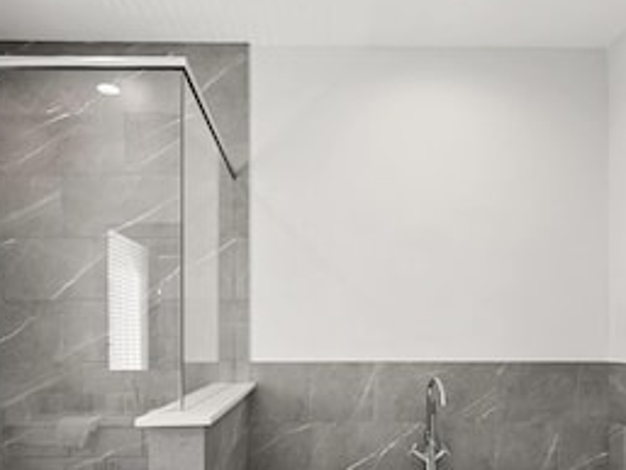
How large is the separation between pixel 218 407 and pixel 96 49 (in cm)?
202

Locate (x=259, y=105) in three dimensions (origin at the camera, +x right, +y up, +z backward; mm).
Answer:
(-253, 588, -3614)

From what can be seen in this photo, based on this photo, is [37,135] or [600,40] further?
[600,40]

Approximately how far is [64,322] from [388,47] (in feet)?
7.02

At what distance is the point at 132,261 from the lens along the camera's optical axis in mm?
2278

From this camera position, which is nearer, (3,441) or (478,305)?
(3,441)

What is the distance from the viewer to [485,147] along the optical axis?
360 centimetres

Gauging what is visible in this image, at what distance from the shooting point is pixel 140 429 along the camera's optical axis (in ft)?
7.26

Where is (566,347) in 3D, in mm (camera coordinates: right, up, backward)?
(1202, -541, -3501)

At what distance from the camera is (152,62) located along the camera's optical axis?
2251 mm

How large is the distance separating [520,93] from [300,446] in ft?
6.43

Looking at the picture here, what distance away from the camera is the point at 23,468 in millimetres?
2160

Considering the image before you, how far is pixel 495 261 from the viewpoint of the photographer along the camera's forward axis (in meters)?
3.54

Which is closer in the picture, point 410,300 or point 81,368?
point 81,368

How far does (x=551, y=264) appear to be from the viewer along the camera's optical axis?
140 inches

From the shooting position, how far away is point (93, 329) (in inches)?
87.2

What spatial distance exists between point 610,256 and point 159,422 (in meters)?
2.42

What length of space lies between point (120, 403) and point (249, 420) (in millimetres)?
1219

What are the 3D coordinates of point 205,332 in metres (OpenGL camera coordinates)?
(-0.42, -0.39, -2.92)

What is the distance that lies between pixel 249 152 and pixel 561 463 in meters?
2.08

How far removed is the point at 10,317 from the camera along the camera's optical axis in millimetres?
2176
